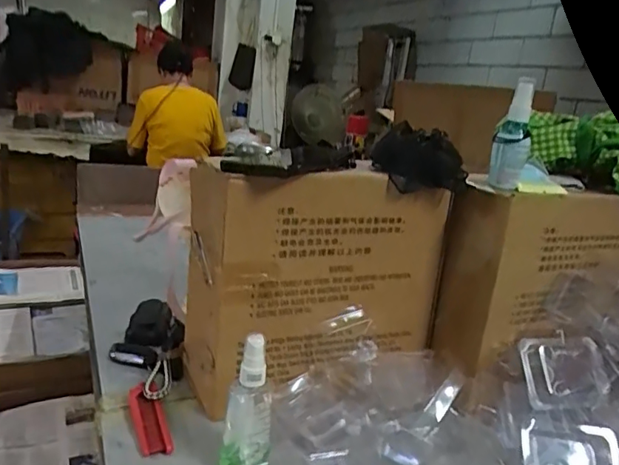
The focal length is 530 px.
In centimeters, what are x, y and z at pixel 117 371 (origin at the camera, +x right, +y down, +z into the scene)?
(-24.1, 17.4, 67.0)

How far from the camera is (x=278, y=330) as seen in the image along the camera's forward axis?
0.589 metres

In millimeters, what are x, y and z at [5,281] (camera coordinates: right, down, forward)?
(-937, 152, 1645)

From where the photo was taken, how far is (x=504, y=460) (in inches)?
21.64

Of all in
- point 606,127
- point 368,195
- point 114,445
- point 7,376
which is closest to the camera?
point 114,445

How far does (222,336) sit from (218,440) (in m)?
0.107

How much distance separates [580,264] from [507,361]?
152 millimetres

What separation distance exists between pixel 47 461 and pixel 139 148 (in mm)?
1881

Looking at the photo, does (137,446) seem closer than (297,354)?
Yes

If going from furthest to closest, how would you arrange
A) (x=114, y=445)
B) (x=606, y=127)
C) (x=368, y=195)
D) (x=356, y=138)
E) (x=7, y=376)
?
(x=356, y=138) → (x=7, y=376) → (x=606, y=127) → (x=368, y=195) → (x=114, y=445)

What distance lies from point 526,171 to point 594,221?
111 millimetres

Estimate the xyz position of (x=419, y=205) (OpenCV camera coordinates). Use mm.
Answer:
(128, -31, 621)

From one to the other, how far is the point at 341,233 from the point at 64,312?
1.084 meters

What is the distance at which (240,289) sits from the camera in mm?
550

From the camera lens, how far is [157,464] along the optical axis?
1.676 feet

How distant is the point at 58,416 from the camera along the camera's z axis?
1133 mm

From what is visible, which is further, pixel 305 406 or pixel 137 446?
pixel 305 406

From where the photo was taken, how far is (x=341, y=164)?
0.639 metres

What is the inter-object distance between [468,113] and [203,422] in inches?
46.05

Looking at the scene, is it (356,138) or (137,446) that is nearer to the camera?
(137,446)

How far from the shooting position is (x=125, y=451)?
514mm

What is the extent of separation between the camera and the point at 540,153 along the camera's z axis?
0.708 m

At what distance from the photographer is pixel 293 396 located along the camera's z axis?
23.12 inches
